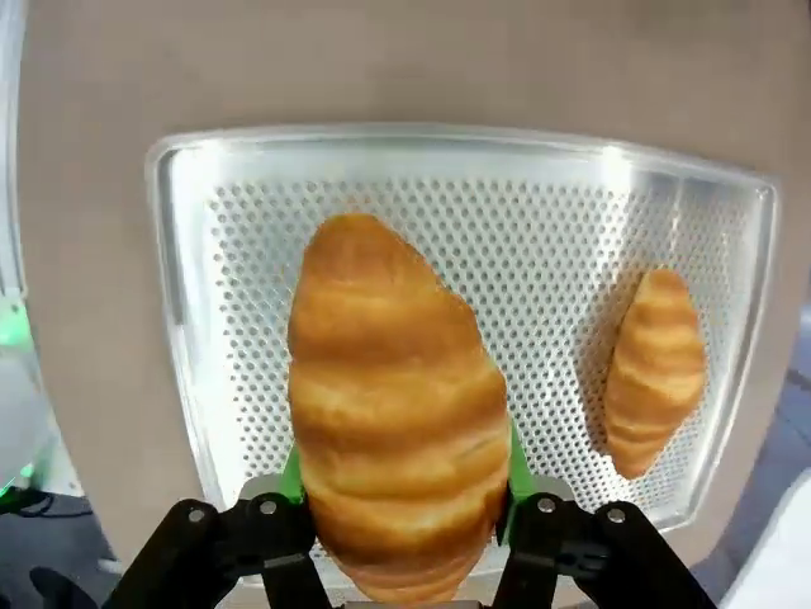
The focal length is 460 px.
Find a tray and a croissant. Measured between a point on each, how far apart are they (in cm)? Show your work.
Tray: at (541, 227), depth ≈ 24.8 cm
Croissant: at (398, 392), depth ≈ 9.2 cm
Gap across the image ≈ 10.1 cm
Depth gap = 24.8 − 9.2 = 15.6 cm
Distance = √(gap across the image² + depth gap²) = √(10.1² + 15.6²) = 18.6 cm
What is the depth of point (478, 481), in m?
0.098
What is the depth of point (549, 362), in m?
0.274
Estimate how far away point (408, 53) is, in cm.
21.0
